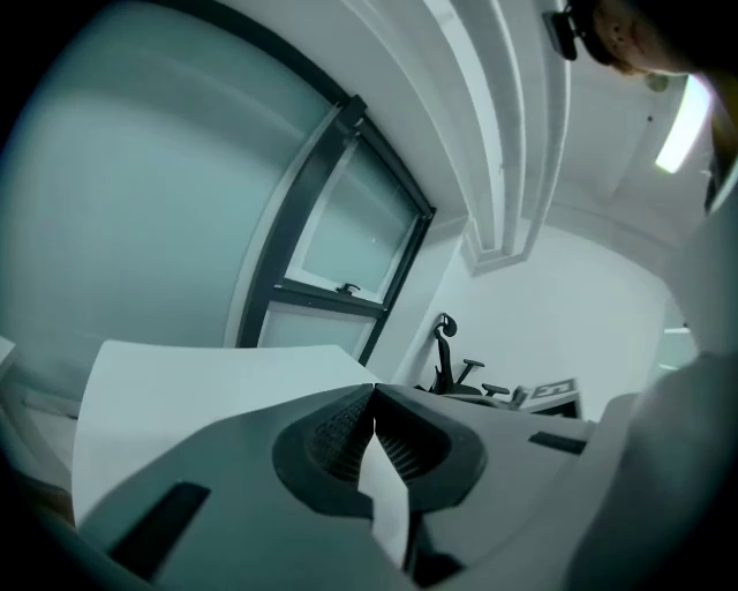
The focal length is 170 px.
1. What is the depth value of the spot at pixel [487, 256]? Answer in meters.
approximately 1.683 meters
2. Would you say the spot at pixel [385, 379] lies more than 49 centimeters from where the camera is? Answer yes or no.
yes
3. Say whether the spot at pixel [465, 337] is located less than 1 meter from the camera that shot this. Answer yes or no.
no
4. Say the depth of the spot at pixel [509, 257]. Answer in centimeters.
approximately 154.0 centimeters
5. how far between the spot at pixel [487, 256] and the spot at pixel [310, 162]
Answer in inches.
approximately 74.6 inches
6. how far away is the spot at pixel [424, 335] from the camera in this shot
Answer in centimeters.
approximately 132.6 centimeters
